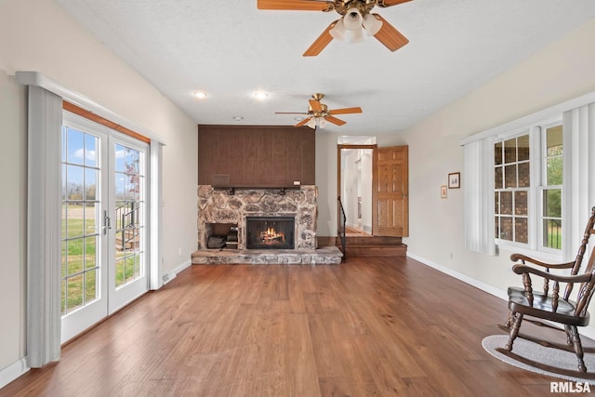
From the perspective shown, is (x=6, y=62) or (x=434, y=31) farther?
(x=434, y=31)

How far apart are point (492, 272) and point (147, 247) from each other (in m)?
4.79

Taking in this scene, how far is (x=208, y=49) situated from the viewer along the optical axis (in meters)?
3.12

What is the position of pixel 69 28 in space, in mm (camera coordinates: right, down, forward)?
(-1988, -1482, 2533)

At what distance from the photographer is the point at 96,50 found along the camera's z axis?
2883 mm

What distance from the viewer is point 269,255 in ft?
19.3

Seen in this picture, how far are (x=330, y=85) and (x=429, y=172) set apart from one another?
298 centimetres

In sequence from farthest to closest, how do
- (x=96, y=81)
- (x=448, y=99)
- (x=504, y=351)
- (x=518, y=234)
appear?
(x=448, y=99)
(x=518, y=234)
(x=96, y=81)
(x=504, y=351)

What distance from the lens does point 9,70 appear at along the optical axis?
1.98 metres

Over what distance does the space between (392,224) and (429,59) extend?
13.5 ft

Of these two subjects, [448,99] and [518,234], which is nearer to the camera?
[518,234]

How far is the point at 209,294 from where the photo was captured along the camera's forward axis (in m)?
3.94

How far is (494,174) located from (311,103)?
2.76 m

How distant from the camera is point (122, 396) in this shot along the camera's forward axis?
186cm

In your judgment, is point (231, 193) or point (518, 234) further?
point (231, 193)

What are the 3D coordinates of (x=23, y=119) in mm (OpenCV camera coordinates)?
(-1968, -568, 2090)

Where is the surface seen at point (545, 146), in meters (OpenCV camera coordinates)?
(2.85, -0.60, 3.35)

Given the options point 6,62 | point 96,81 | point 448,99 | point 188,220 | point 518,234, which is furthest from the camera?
point 188,220

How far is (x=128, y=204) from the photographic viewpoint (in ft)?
12.0

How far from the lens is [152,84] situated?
159 inches

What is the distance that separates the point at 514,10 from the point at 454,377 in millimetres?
3009

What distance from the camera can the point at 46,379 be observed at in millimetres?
2029

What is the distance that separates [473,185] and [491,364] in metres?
2.79
